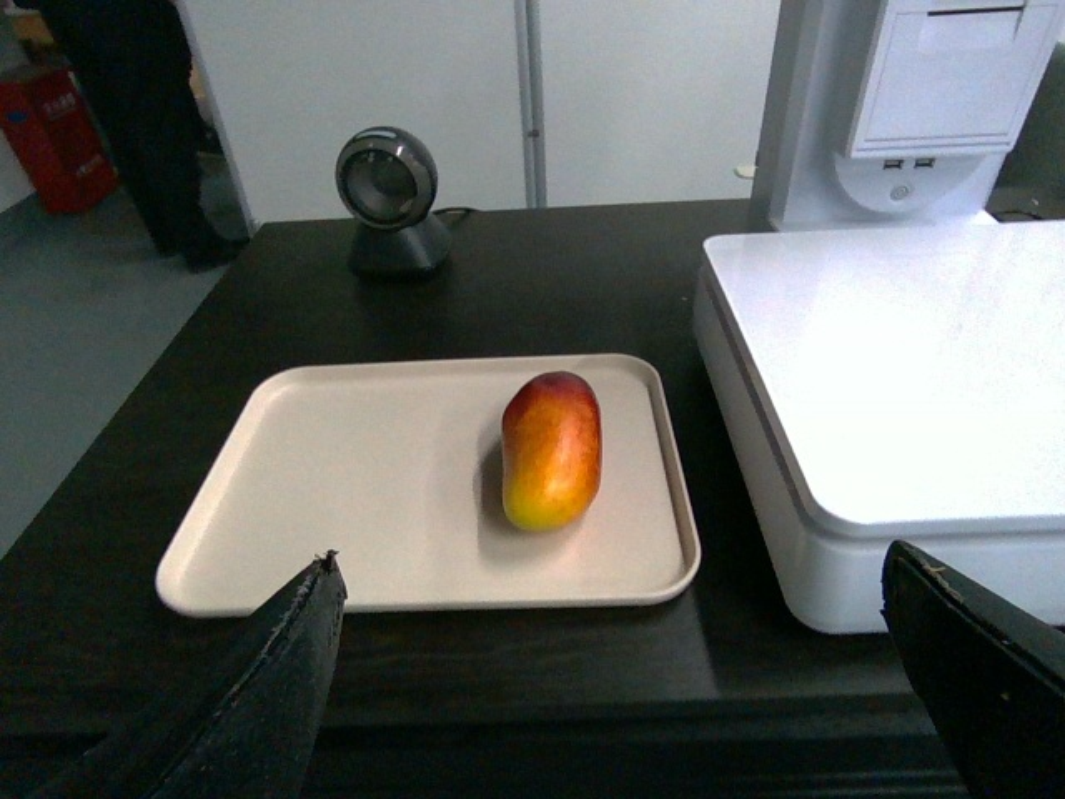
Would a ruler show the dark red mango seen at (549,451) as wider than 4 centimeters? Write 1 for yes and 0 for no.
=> 1
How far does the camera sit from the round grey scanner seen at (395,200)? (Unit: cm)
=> It's roughly 63.2 centimeters from the lens.
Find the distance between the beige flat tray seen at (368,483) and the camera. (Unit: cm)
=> It's about 43.5 centimeters away.
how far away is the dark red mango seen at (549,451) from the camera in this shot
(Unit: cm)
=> I'd estimate 37.5 centimeters.
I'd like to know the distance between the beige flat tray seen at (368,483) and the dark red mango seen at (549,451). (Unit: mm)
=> Roughly 134 millimeters in a straight line.
